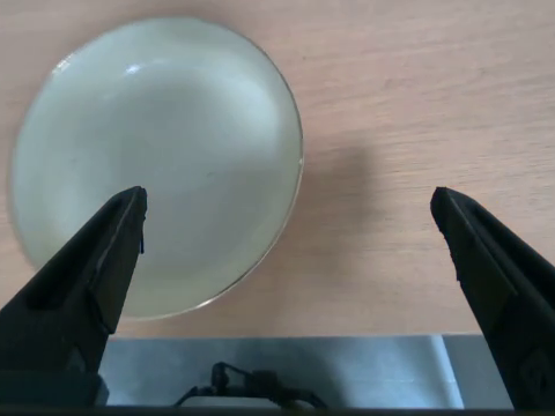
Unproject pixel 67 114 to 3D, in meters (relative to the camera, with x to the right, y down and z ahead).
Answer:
(-0.116, -0.052, 0.205)

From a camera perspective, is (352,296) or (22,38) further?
(22,38)

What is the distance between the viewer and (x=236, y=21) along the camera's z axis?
212mm

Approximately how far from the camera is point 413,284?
162 mm

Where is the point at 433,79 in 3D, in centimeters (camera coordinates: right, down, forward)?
(7.6, -6.3, 18.8)

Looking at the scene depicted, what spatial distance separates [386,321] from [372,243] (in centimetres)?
3.3

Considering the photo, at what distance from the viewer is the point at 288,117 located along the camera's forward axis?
0.592 feet

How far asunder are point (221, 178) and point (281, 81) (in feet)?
0.177

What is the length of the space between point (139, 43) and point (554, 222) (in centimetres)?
21.7

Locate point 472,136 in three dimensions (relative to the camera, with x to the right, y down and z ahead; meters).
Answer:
(0.089, -0.033, 0.177)

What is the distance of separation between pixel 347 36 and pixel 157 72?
0.343ft

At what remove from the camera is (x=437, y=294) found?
6.31 inches

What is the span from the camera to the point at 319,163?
0.182 m

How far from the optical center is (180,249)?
17.8 cm

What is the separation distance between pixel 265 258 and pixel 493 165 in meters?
0.110

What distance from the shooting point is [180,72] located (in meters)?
0.207

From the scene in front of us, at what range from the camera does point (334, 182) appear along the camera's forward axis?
0.179m

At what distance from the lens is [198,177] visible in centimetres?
18.7

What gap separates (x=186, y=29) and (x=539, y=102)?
0.174m
